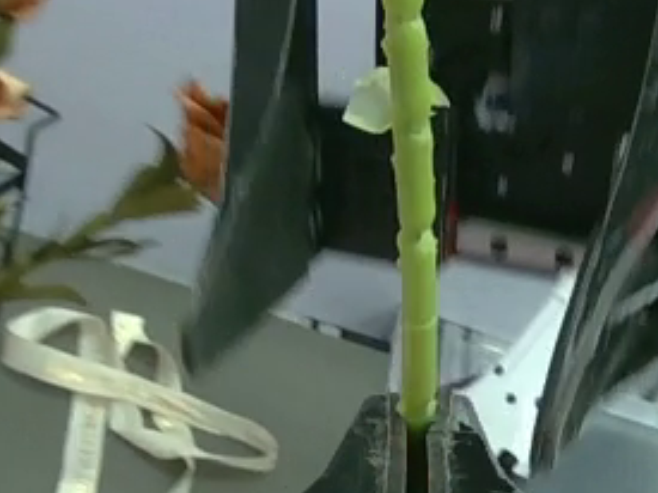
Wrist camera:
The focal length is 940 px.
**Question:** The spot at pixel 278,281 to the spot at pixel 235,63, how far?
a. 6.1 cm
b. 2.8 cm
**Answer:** a.

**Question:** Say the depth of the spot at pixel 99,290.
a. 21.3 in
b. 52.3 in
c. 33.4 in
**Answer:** c.

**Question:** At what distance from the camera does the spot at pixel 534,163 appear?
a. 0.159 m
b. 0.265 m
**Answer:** b.

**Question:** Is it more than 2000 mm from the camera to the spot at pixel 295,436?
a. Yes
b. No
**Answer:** b.

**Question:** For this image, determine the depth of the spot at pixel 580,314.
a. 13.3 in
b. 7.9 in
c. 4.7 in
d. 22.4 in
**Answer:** b.

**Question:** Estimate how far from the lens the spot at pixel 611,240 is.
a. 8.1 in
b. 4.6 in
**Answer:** a.

